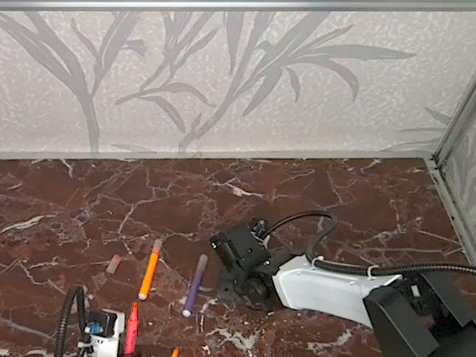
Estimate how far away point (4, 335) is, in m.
0.96
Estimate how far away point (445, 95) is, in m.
1.16
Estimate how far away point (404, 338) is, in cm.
52.6
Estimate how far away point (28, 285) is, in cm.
102.8
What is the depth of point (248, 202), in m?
1.16
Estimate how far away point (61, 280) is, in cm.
103.5
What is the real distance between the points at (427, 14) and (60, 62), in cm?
71.1
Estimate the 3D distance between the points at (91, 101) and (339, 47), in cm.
52.1
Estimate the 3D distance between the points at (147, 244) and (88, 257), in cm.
11.9
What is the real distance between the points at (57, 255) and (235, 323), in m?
0.37
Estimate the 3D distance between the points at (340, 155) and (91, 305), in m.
0.68
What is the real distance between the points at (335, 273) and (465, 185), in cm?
75.6
